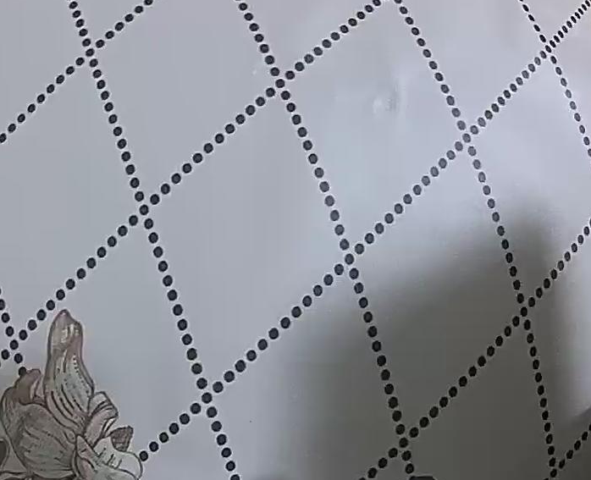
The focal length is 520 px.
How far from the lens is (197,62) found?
0.239 meters

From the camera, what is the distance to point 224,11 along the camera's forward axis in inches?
9.62

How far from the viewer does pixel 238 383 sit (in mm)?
220

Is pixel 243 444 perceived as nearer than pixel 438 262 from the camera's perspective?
Yes

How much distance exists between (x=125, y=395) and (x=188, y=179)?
102 millimetres

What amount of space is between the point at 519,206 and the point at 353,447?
0.144 m

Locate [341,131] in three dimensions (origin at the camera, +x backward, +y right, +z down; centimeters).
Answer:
(-24.2, 2.3, -5.1)

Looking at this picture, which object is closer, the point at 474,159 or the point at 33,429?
the point at 33,429

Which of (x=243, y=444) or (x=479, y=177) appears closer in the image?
(x=243, y=444)

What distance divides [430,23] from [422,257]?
0.413 ft

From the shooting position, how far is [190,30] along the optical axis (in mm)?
241

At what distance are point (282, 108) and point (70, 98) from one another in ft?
0.332

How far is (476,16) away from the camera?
0.261 meters

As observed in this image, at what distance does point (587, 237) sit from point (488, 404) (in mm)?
106

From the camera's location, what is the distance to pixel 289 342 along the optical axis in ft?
0.740

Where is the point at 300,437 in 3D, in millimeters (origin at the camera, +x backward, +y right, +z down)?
(-220, 4, 87)

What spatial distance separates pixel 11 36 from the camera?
0.231 m

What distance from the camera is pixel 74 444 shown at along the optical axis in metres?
0.207

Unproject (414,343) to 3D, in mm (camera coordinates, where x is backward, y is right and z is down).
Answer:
(-232, 56, 45)

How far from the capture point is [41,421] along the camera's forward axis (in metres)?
0.206

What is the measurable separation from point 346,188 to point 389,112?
0.046 m
